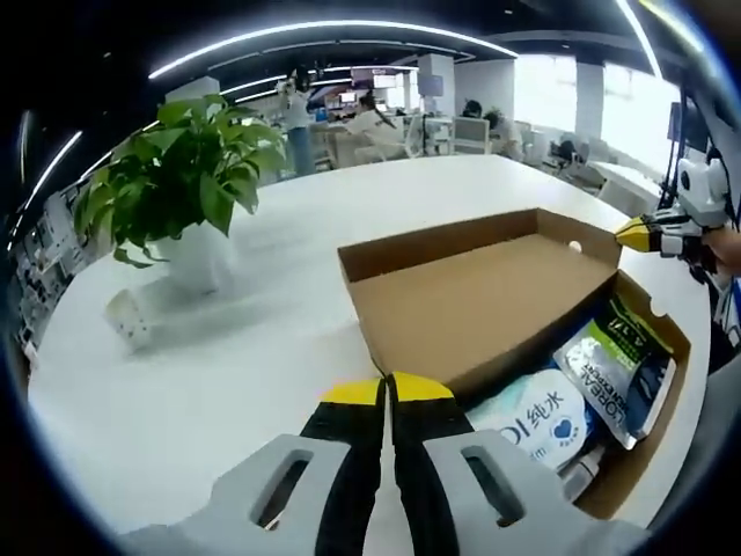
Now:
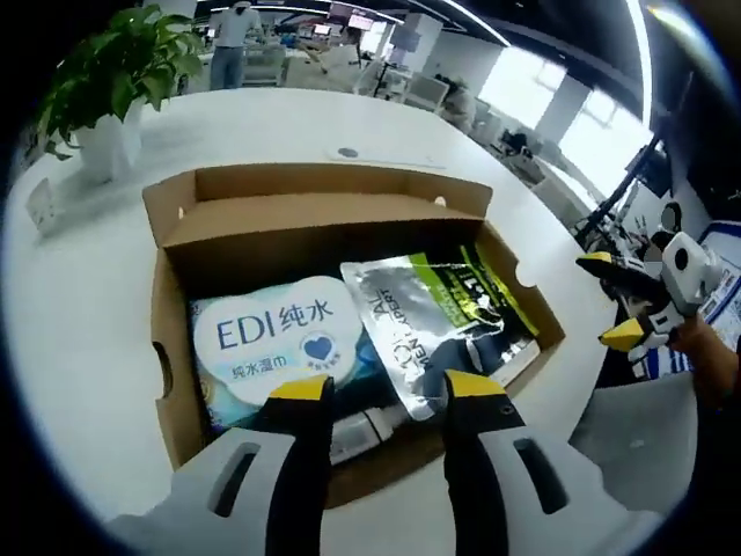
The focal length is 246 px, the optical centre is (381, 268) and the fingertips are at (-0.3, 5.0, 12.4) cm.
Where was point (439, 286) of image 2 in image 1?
[611, 344]
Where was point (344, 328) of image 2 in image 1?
[574, 406]
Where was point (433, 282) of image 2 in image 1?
[607, 342]
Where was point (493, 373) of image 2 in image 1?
[656, 396]
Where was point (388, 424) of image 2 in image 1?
[595, 463]
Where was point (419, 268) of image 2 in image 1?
[596, 335]
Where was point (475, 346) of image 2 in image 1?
[644, 381]
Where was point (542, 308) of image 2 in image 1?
[673, 330]
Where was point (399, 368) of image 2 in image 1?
[612, 419]
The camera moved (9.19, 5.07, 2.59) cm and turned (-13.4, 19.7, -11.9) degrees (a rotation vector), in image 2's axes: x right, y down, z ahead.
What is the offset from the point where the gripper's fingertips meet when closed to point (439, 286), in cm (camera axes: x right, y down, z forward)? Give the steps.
Same point in image 1: (611, 344)
Lens distortion: too large to triangulate
Estimated depth ~ 19.6 cm
Right of the camera = (x - centre x) * depth / focal length = (439 - 381) * 19.6 / 246 = 4.6 cm
Down from the camera = (y - centre y) * depth / focal length = (286 - 268) * 19.6 / 246 = 1.4 cm
From the fingertips = (right, down, depth) - fingertips = (4.6, 1.4, 19.6) - (-0.3, 5.0, 12.4) = (4.9, -3.6, 7.2) cm
Would the fingertips close on that exact spot? no
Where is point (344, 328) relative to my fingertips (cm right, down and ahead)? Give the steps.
Same point in image 1: (574, 406)
Lens distortion: too large to triangulate
Estimated depth ~ 14.7 cm
Right of the camera = (x - centre x) * depth / focal length = (344 - 381) * 14.7 / 246 = -2.2 cm
Down from the camera = (y - centre y) * depth / focal length = (328 - 268) * 14.7 / 246 = 3.6 cm
From the fingertips = (right, down, depth) - fingertips = (-2.2, 3.6, 14.7) - (-0.3, 5.0, 12.4) = (-1.9, -1.4, 2.3) cm
Would the fingertips close on that exact spot? no
